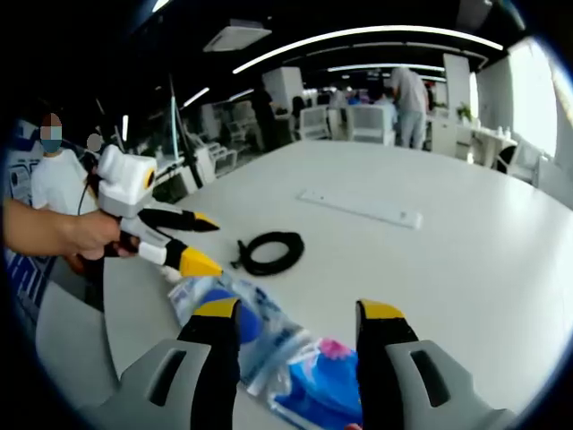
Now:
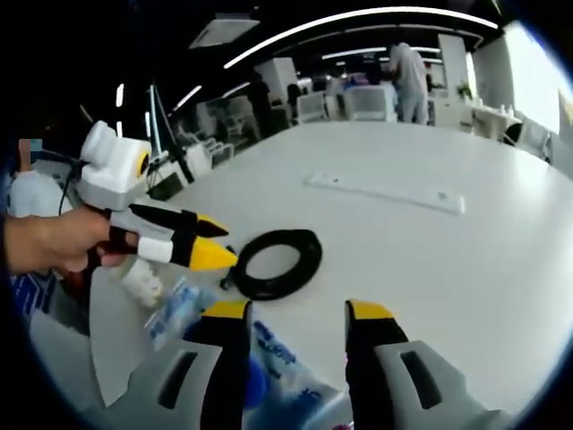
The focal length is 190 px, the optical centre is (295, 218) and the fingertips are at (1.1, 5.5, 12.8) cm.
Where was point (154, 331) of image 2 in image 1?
[178, 297]
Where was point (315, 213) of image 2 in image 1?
[303, 222]
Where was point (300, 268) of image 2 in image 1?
[288, 256]
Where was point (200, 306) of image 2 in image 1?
[217, 280]
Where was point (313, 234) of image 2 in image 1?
[299, 236]
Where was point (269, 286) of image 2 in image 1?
[267, 267]
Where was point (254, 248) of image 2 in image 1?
[257, 242]
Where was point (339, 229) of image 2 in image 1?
[319, 234]
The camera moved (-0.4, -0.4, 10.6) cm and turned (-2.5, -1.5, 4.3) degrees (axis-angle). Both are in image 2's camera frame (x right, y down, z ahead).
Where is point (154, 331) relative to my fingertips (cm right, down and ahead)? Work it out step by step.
Match in image 1: (178, 297)
Lens distortion: too large to triangulate
Estimated depth ≈ 14.9 cm
Right of the camera ≈ -17.0 cm
Down from the camera ≈ 13.6 cm
Offset = (right, down, depth) - fingertips = (-17.0, 13.6, 14.9) - (1.1, 5.5, 12.8) = (-18.1, 8.1, 2.1) cm
Between the fingers? no
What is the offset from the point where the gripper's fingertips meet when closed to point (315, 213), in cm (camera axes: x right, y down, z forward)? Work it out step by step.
Match in image 1: (303, 222)
Lens distortion: small
Corrected for the turn = (303, 222) rotated by (2.5, 1.5, -4.3) degrees = (308, 213)
Shift in x = 308 - 315 = -7 px, too small to triangulate
Estimated depth ≈ 28.3 cm
Right of the camera = (x - centre x) × depth / focal length = (315 - 295) × 28.3 / 190 = 3.0 cm
Down from the camera = (y - centre y) × depth / focal length = (213 - 218) × 28.3 / 190 = -0.7 cm
Offset = (right, down, depth) - fingertips = (3.0, -0.7, 28.3) - (1.1, 5.5, 12.8) = (1.9, -6.2, 15.5) cm
Between the fingers? no
